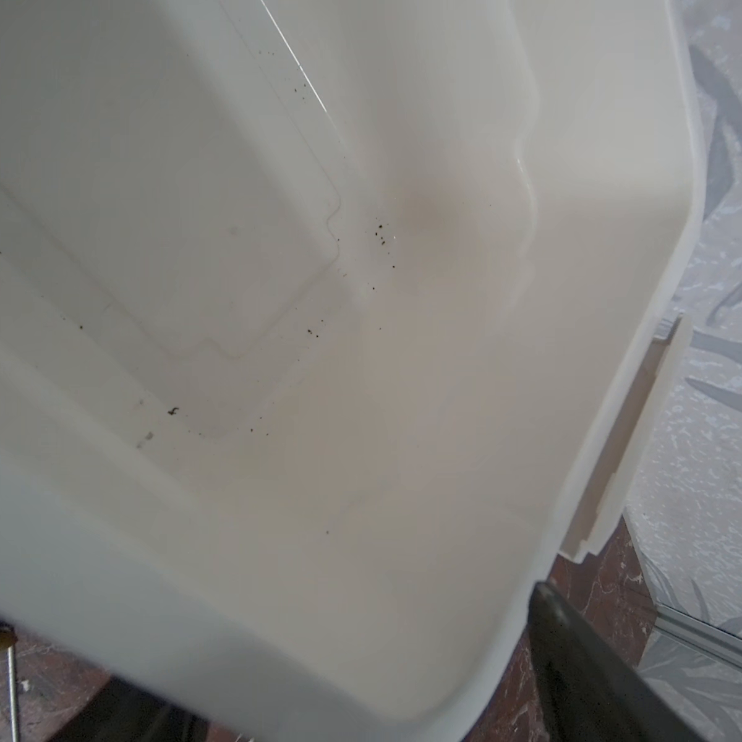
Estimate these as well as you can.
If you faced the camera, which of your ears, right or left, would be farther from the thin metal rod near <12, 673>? left
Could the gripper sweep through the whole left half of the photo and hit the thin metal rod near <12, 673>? yes
